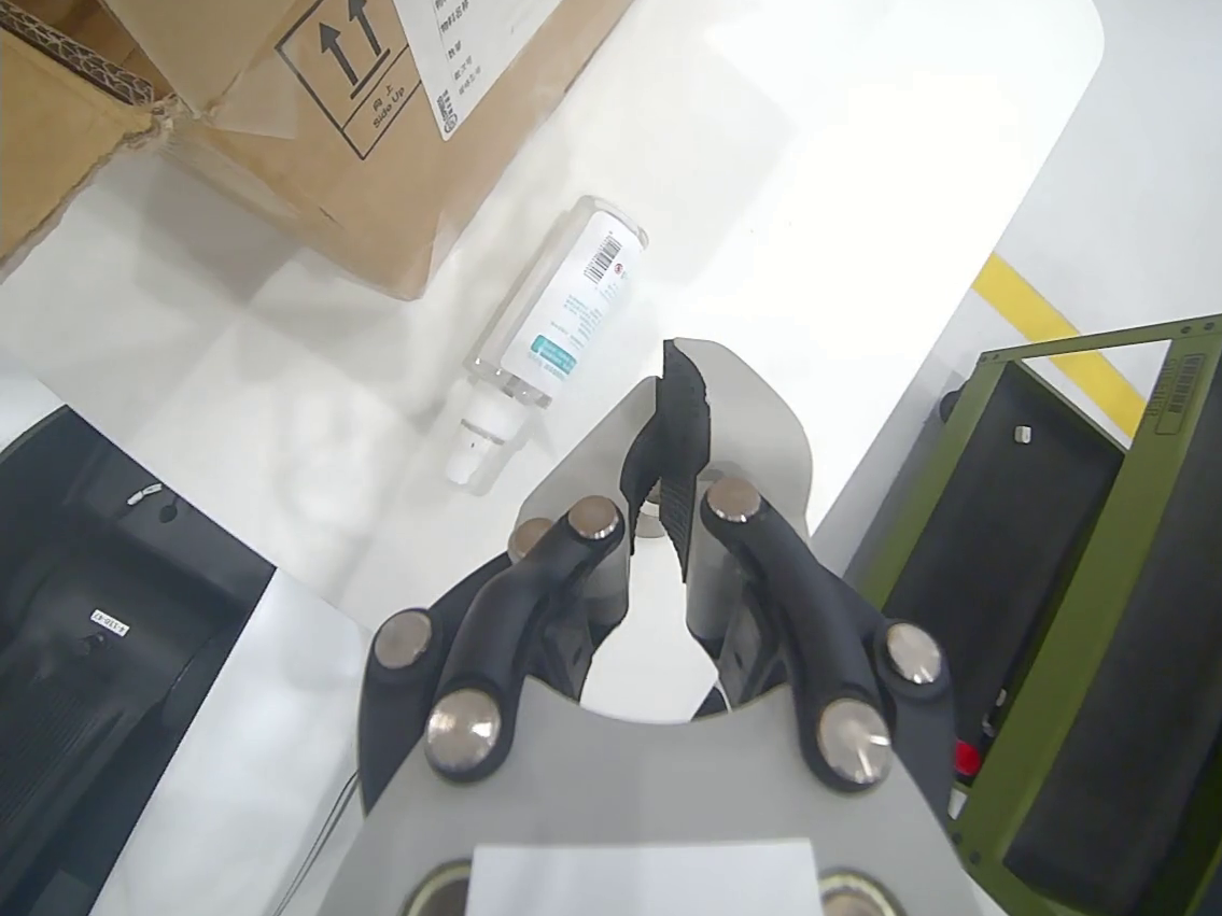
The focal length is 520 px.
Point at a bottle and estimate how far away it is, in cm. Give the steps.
Position in the image: (529, 351)
Edge pixels: (447, 474), (621, 212)
Size in pixels = √((621 − 447)² + (474 − 212)²) = 315 px
Physical size ≈ 14.0 cm
Depth = focal length × physical size ÷ size in pixels = 520 × 14.0 ÷ 315 = 23.1 cm
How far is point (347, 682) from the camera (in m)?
0.510
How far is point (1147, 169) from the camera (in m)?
1.171
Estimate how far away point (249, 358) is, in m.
0.239
